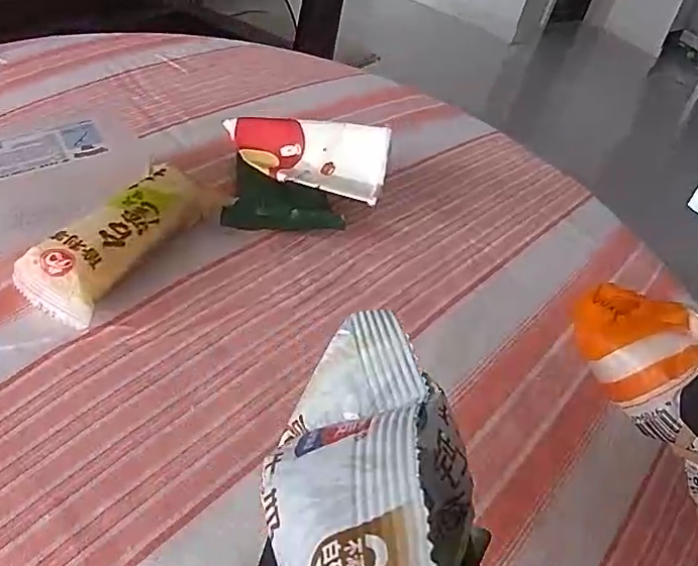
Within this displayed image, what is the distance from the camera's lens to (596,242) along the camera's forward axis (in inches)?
13.51

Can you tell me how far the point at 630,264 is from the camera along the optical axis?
1.100 ft

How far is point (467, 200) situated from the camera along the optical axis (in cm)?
34.2

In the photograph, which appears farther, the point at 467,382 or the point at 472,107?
the point at 472,107

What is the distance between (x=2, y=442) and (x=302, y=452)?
5.08 inches

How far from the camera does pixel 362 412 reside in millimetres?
107

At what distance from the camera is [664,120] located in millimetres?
2230

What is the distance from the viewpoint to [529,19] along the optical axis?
2.350 metres

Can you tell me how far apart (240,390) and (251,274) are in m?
0.063

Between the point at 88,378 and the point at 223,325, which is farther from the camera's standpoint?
the point at 223,325

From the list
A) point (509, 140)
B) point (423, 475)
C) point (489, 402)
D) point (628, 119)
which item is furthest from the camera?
point (628, 119)

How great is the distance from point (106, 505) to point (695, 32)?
4738 mm

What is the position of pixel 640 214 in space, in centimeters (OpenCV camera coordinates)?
(75.0, -20.3, 148.4)

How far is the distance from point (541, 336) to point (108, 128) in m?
0.220

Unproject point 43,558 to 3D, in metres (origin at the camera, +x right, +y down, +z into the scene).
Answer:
(-0.088, 0.074, 0.148)

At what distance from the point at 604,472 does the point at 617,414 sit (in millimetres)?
35

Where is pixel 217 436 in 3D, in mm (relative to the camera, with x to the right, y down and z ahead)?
(-43, 49, 194)

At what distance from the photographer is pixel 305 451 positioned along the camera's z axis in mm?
100

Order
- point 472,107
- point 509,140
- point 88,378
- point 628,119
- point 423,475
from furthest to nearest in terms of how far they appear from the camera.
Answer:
point 628,119 > point 472,107 > point 509,140 > point 88,378 > point 423,475

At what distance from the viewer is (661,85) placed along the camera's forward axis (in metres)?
2.658

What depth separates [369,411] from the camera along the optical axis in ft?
0.353

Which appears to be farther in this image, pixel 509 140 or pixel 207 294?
pixel 509 140

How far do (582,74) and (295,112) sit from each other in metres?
2.302
